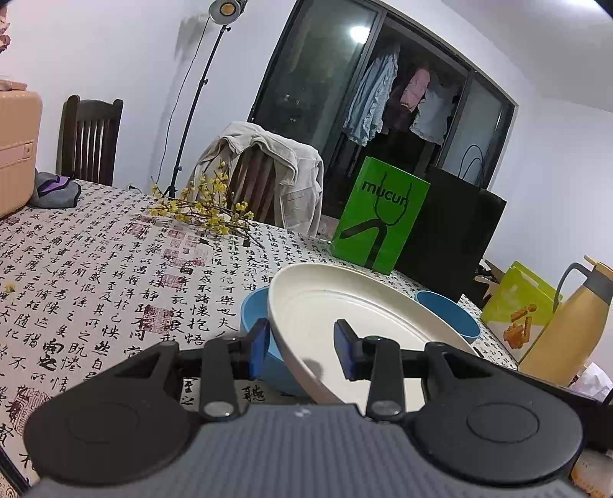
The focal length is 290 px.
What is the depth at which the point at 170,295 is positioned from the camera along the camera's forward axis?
37.5cm

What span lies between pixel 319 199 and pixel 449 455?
1.411 meters

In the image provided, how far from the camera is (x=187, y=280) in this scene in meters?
0.425

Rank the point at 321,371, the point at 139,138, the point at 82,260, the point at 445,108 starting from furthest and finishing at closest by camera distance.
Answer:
the point at 445,108, the point at 139,138, the point at 82,260, the point at 321,371

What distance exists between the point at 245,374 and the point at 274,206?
1315mm

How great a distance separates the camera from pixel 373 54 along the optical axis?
2319mm

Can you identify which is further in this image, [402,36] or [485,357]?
[402,36]

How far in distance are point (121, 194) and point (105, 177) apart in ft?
1.796

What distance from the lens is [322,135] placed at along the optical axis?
209.8 cm

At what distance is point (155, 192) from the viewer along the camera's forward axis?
0.535 m

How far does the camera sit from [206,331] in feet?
1.116

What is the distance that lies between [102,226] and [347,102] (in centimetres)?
203.4

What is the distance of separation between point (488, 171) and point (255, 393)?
3096mm

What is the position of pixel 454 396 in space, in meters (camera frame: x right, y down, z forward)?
(0.038, 0.035, 0.059)

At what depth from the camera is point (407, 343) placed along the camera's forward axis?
0.230 m

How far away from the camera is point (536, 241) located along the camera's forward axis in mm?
2618

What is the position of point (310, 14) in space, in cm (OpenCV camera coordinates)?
(5.6, -185.3, 162.0)

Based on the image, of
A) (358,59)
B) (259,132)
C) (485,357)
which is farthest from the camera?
(358,59)

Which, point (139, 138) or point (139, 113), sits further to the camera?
point (139, 138)

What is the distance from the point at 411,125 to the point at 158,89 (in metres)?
2.675

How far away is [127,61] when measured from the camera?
0.916 m

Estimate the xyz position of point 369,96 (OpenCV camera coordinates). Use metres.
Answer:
(0.643, -1.549, 2.439)
